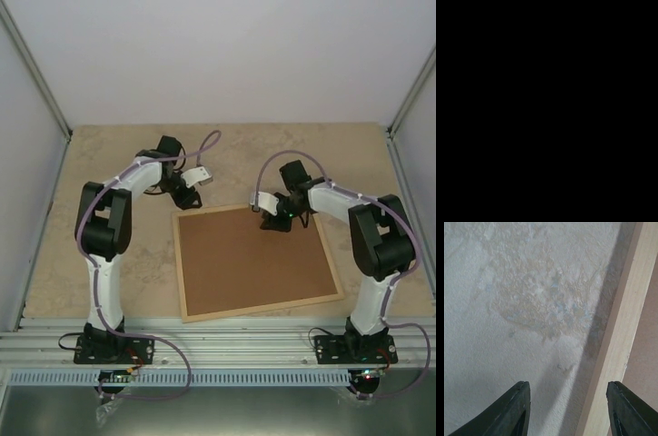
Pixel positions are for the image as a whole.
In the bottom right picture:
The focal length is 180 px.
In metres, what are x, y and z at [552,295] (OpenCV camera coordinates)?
(0.001, -0.023, 0.125)

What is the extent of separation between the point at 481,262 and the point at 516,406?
0.10 metres

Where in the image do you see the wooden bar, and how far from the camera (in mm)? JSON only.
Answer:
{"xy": [626, 319], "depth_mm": 111}

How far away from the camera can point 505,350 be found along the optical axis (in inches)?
4.84

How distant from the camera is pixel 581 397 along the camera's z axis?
123 millimetres

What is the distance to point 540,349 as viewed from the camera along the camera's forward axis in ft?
0.41

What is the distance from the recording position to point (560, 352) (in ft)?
0.41

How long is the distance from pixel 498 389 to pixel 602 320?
8.5cm

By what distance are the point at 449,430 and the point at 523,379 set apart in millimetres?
55

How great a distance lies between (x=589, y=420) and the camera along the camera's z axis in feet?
0.36

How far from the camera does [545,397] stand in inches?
4.81

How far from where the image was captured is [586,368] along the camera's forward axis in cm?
12.4

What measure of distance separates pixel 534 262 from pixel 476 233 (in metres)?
0.04

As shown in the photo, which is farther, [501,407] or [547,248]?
[547,248]

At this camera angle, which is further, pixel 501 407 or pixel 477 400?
pixel 477 400

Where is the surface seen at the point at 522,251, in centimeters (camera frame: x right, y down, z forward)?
(-1.9, -5.3, 12.6)

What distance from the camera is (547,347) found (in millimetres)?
124
